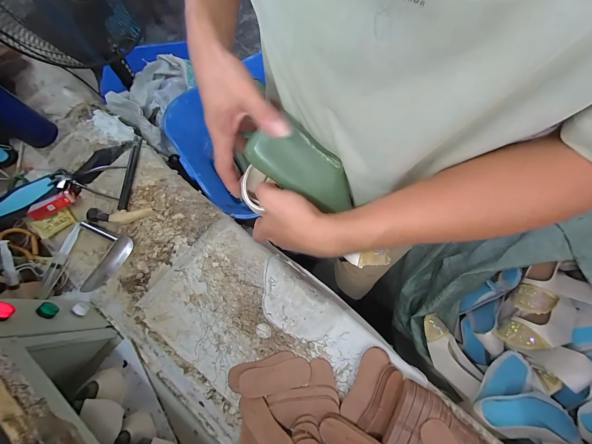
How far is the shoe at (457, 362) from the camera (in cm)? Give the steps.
Edges: (423, 320), (477, 390)
True size parallel to the image plane ≈ 24.0 cm
Size in the image = √((477 − 423)² + (390 − 320)²) = 88 px
Focal length ≈ 270 px
Depth = focal length × true size ÷ size in the image = 270 × 24.0 ÷ 88 = 73.6 cm
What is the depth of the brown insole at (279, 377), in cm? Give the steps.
Edges: (238, 388), (310, 369)
True size parallel to the image plane ≈ 14.7 cm
Size in the image = √((310 − 238)² + (388 − 369)²) = 74 px
Depth = focal length × true size ÷ size in the image = 270 × 14.7 ÷ 74 = 53.6 cm
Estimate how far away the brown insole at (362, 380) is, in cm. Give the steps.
Edges: (381, 348), (346, 417)
True size parallel to the image plane ≈ 14.9 cm
Size in the image = √((381 − 346)² + (417 − 348)²) = 77 px
Depth = focal length × true size ÷ size in the image = 270 × 14.9 ÷ 77 = 52.2 cm
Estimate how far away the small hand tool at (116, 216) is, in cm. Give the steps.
Edges: (86, 214), (154, 214)
True size parallel to the image plane ≈ 15.9 cm
Size in the image = 154 − 86 = 68 px
Depth = focal length × true size ÷ size in the image = 270 × 15.9 ÷ 68 = 63.1 cm
